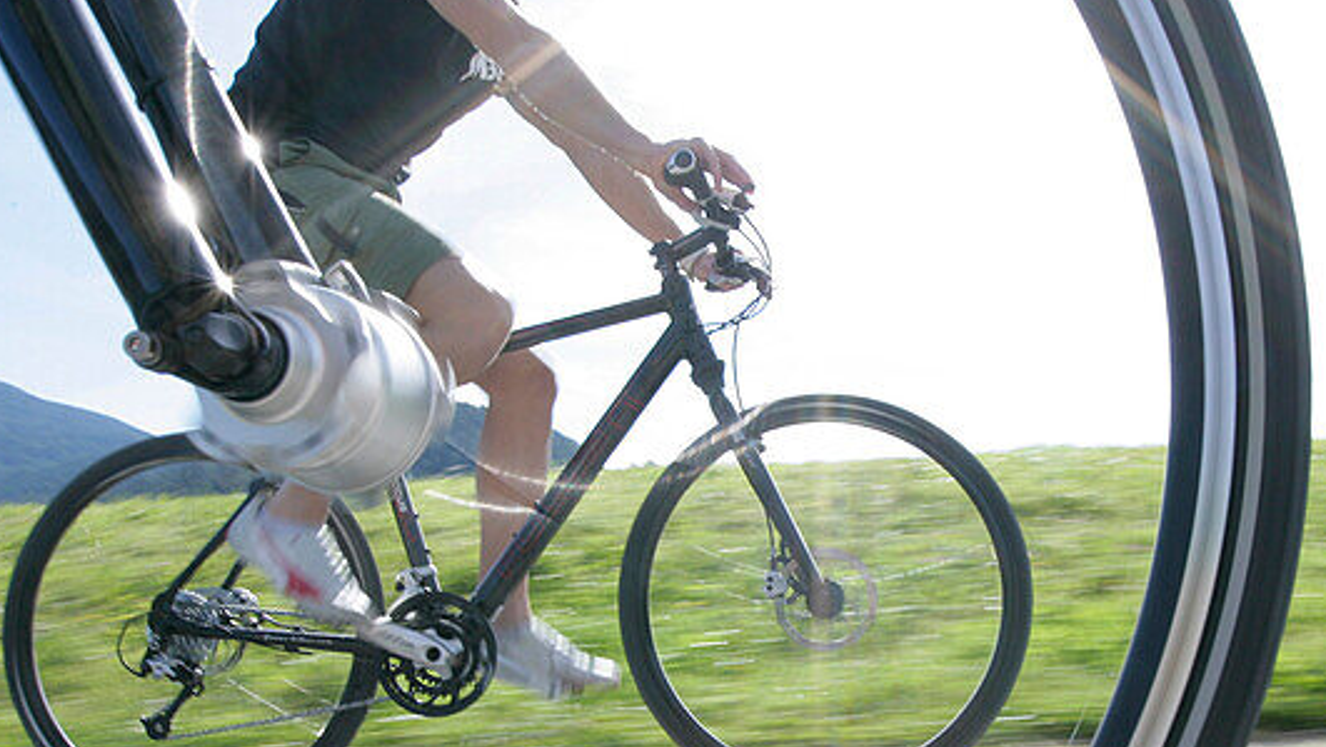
- Can you tell how far the bicycle near <702, 593> is from the camera?
- about 3.83 m
- Along the viewing direction, how far away is the bicycle front wheel near <835, 628>?
- about 3.93 m
